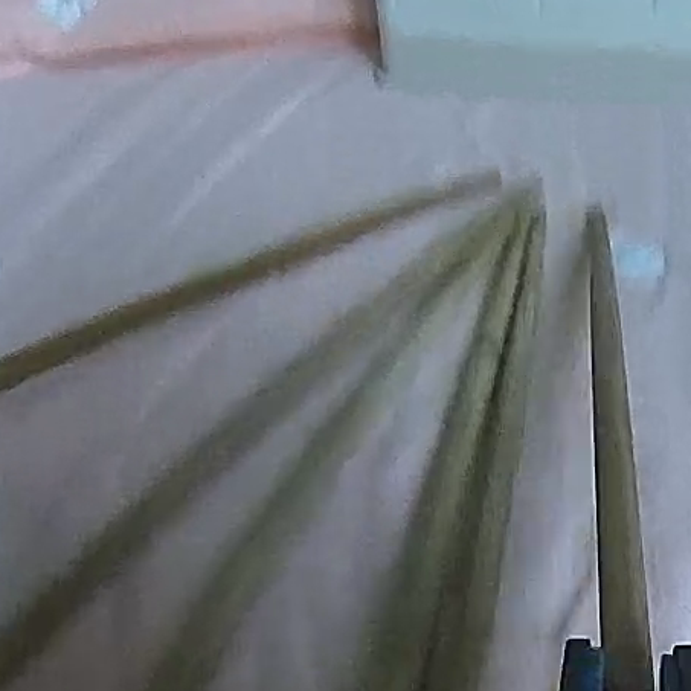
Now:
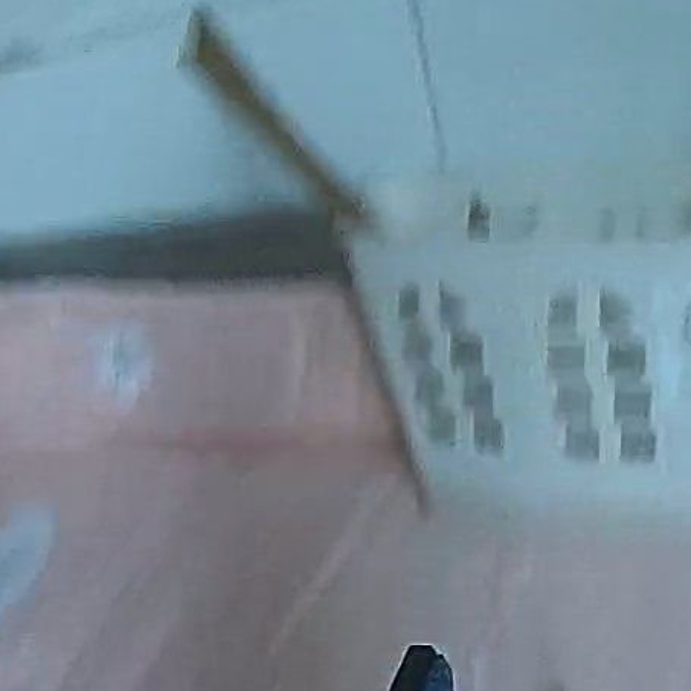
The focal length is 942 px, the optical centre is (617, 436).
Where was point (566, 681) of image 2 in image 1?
[542, 172]
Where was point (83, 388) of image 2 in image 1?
[19, 20]
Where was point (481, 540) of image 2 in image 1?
[443, 92]
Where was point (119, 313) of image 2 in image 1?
out of view
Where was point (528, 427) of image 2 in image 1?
out of view
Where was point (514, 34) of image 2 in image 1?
out of view
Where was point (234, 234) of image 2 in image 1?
out of view
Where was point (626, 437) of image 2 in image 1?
out of view
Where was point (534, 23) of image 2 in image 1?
out of view
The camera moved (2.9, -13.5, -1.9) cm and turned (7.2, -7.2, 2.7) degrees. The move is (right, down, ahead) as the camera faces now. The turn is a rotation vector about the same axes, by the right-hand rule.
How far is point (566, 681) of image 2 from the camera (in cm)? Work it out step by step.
Match in image 1: (542, 172)
Lens distortion: too large to triangulate
Depth by eye ≈ 33.2 cm
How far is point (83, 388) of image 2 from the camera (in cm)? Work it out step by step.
Match in image 1: (19, 20)
Lens distortion: too large to triangulate
Depth by eye ≈ 49.4 cm
